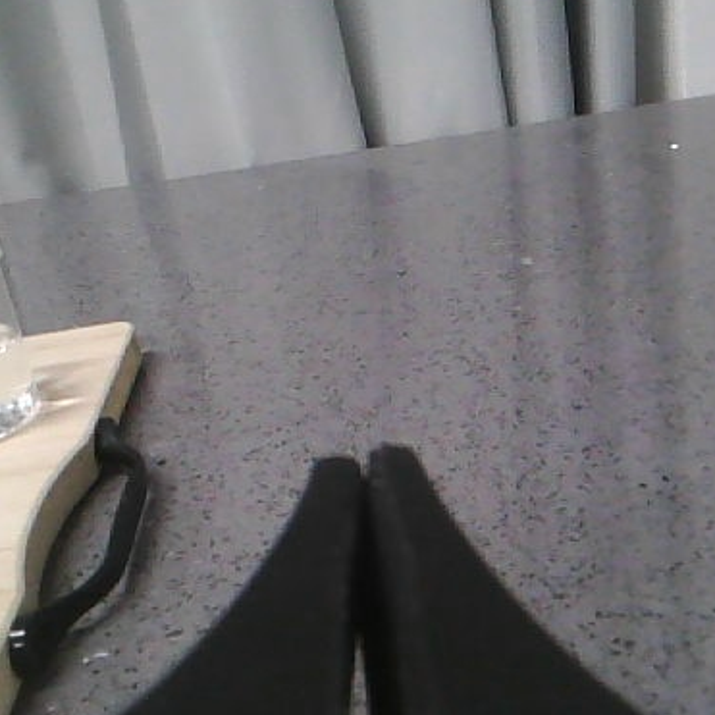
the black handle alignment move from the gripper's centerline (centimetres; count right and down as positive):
[-8.5, 10.1]
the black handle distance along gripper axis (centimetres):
9.3
